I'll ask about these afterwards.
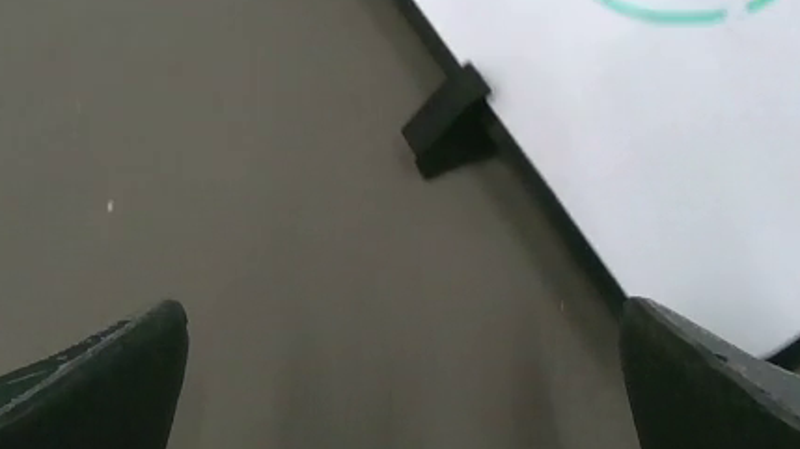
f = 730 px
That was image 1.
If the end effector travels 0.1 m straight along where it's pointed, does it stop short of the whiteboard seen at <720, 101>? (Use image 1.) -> no
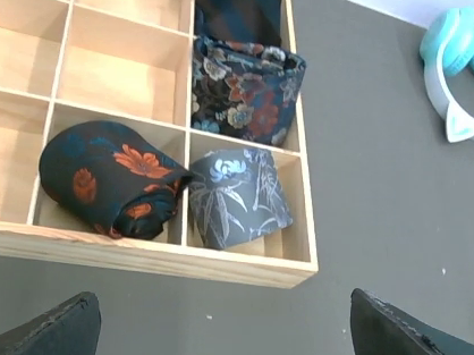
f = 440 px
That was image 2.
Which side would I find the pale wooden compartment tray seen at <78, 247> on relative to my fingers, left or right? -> Left, no doubt.
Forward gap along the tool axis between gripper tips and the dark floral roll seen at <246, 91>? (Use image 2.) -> About 0.258 m, forward only.
